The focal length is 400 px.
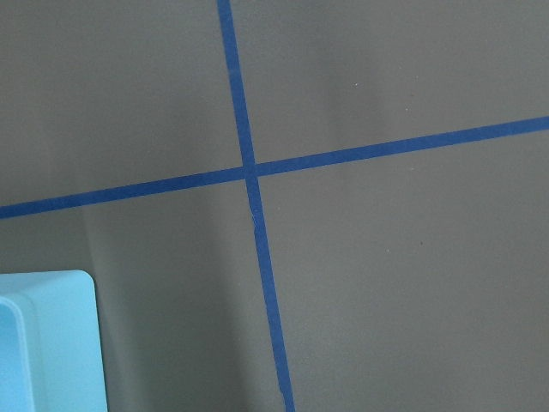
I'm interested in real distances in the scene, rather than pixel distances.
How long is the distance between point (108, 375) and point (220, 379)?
0.094m

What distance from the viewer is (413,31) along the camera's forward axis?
1.005 feet

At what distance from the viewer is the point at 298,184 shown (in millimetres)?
318

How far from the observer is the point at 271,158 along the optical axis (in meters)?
0.317

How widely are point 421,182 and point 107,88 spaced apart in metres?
0.261

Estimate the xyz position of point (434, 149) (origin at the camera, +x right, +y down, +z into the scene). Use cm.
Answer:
(12.7, -4.3, 31.3)

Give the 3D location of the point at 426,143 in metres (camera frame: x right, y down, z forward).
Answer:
(0.120, -0.048, 0.313)

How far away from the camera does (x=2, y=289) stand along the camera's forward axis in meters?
0.253

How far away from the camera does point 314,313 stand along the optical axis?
12.84 inches

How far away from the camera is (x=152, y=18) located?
1.016 feet

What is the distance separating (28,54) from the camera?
0.314 meters

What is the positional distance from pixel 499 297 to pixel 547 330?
0.050 meters

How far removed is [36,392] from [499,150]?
36.6cm

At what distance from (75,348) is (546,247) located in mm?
373

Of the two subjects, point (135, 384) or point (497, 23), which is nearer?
point (497, 23)

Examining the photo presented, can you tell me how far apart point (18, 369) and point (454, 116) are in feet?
1.339

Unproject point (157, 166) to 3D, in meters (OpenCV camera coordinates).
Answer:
(-0.094, -0.031, 0.319)

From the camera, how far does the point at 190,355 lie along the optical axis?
0.331m

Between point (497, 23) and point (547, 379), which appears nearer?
point (497, 23)

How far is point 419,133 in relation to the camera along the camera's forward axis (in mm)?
313
